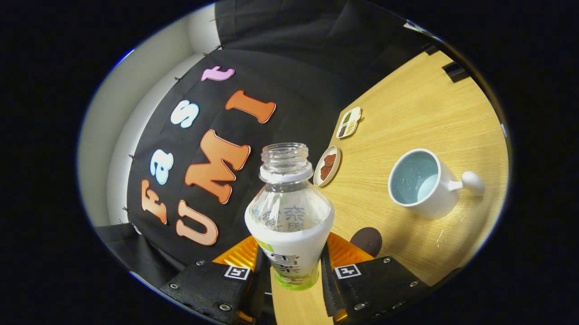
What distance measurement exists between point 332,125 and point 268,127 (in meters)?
0.39

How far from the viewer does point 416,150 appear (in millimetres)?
140

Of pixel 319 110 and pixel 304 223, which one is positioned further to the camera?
pixel 319 110

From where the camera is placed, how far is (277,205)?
0.08 m

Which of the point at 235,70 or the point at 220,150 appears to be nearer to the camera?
the point at 220,150

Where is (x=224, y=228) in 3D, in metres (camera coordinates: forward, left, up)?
(0.698, 0.366, -0.413)

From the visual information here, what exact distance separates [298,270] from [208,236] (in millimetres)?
848

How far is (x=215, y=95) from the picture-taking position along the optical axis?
2.727 ft

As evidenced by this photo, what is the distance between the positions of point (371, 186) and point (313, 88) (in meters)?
0.87

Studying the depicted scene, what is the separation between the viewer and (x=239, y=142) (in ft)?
2.58

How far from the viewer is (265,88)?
87.5 cm

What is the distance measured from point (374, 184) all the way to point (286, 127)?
0.63 meters

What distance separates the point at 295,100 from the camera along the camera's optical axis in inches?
34.56

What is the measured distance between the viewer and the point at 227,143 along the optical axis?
775 millimetres

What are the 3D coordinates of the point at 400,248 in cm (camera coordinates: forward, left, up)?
(15.5, -18.5, -16.2)

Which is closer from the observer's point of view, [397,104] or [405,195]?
[405,195]

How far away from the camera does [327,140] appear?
0.85 m

